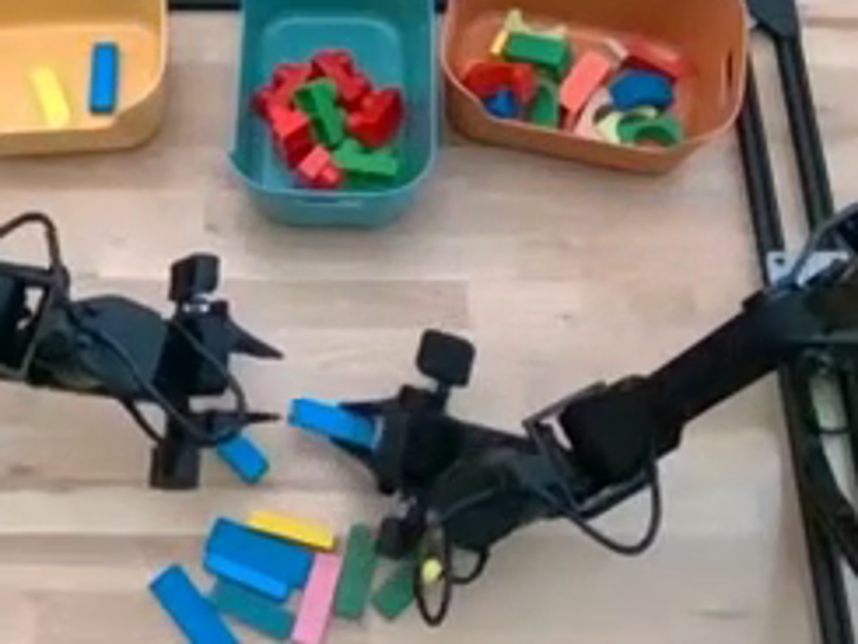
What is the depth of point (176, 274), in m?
0.902
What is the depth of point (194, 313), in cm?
81.2
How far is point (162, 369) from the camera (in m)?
0.819
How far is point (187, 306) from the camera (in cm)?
81.2
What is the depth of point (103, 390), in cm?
82.8
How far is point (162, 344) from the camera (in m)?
0.827
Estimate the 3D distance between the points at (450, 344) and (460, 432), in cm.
7.3
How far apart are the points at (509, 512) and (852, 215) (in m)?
0.296
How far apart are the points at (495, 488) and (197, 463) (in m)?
0.220
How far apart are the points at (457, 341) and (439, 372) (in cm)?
2.9
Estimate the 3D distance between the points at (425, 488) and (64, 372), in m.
0.284
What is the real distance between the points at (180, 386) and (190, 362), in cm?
1.9
